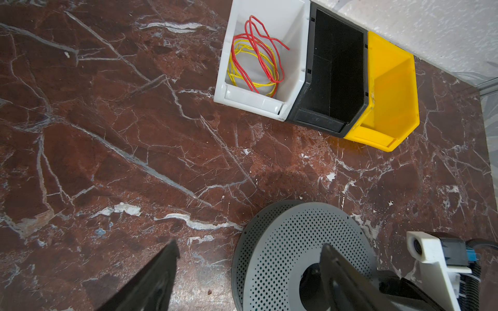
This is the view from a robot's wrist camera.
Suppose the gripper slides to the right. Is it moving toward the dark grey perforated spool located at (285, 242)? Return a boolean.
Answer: True
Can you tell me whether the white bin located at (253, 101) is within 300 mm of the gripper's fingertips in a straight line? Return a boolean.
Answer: True
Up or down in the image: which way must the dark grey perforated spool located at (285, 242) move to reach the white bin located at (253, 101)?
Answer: Up
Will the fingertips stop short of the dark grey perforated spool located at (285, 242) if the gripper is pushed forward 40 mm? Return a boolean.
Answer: True
